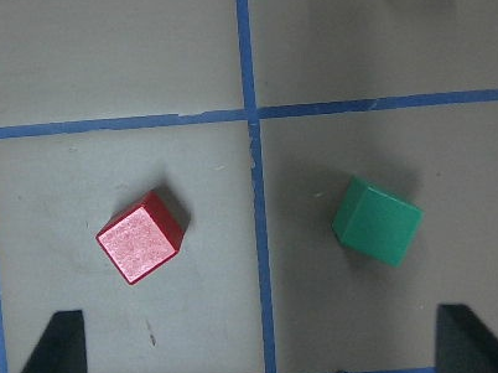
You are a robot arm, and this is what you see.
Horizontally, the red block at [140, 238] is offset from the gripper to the left.
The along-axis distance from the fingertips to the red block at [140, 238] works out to 28.3 centimetres.
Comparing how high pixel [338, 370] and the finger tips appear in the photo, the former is lower.
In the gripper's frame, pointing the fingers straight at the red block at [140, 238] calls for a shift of 7.0 centimetres to the left and 7.3 centimetres down.
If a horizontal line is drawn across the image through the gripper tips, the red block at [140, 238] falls above it.
